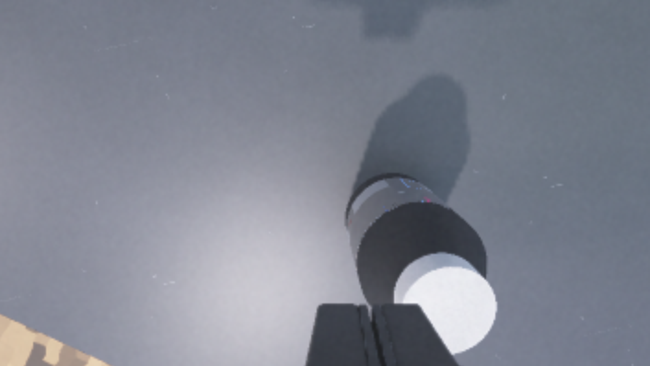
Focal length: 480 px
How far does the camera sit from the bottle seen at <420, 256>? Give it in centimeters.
15.8 cm

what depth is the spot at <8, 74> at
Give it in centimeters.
23.9 cm

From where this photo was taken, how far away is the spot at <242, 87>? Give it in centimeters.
24.3 cm

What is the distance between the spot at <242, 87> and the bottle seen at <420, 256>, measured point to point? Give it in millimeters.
133 mm

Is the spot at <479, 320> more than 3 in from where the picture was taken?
Yes

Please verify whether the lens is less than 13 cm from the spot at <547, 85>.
No

